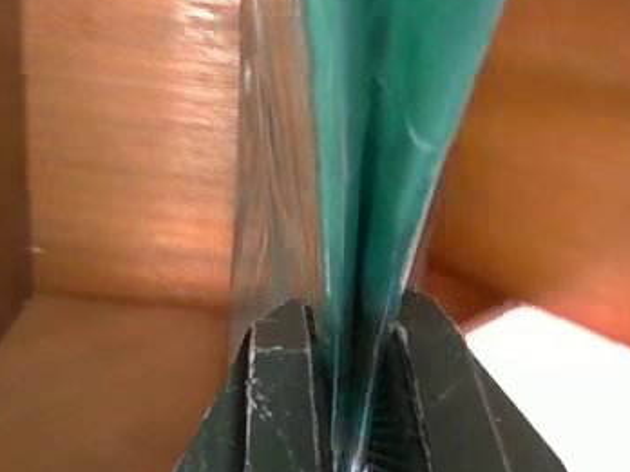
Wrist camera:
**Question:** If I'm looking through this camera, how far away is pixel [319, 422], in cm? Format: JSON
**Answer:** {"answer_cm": 6.9}

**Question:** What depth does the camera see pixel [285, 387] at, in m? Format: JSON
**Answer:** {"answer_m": 0.072}

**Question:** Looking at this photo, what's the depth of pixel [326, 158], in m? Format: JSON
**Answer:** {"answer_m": 0.070}

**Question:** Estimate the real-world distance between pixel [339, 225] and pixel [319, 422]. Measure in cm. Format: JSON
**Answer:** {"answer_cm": 2.0}

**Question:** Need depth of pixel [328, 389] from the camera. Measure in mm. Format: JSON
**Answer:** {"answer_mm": 76}

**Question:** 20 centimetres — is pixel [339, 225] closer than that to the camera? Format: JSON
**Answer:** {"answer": true}

